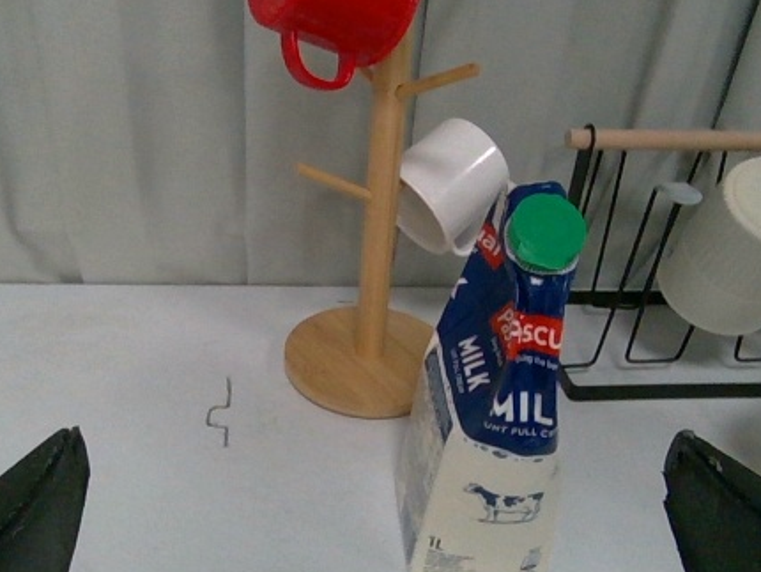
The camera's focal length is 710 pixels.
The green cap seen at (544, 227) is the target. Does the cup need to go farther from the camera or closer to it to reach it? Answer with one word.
Closer
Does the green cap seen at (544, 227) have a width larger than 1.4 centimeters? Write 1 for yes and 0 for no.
1
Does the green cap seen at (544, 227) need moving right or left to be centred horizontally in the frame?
Left
